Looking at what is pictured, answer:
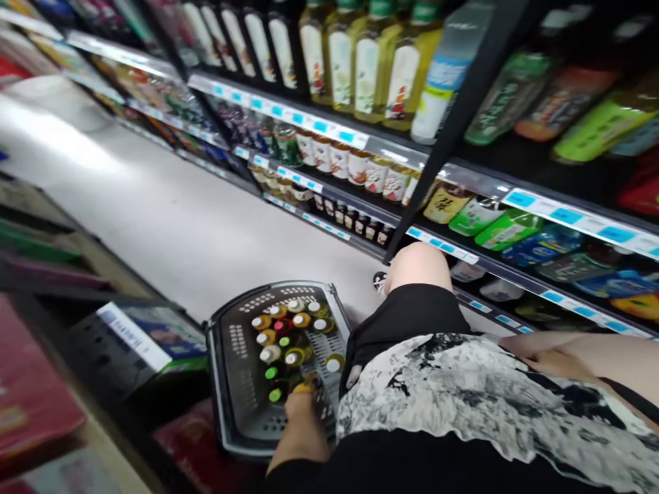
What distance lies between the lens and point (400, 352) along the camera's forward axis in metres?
0.389

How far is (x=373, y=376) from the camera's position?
0.366m

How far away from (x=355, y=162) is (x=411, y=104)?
0.270 meters

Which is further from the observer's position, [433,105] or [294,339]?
[294,339]

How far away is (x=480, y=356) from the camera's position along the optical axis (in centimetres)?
32.7

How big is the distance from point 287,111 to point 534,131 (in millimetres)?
557

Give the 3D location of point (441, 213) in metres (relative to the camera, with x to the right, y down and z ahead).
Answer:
(0.334, -0.132, 0.609)

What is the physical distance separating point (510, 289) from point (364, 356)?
0.635 m

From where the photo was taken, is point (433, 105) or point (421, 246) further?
point (421, 246)

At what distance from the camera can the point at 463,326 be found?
45.6 cm

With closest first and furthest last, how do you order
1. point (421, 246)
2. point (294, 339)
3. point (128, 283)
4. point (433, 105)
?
point (433, 105) < point (421, 246) < point (294, 339) < point (128, 283)

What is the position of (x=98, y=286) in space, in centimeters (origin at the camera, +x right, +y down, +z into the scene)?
(-96.5, 22.3, 105.8)

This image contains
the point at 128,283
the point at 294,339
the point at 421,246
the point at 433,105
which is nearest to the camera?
the point at 433,105

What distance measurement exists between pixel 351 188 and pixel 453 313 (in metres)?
0.589

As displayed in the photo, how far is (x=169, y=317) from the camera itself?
895 mm

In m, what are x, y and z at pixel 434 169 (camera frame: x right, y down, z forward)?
(0.215, -0.211, 0.419)

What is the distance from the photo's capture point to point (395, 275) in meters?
0.541

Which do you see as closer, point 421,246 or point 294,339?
point 421,246

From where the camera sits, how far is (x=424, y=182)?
1.519 feet

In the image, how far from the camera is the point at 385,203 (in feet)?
2.327

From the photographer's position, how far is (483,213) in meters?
0.518

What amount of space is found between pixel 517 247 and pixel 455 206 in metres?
0.219

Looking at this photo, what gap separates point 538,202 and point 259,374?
952mm
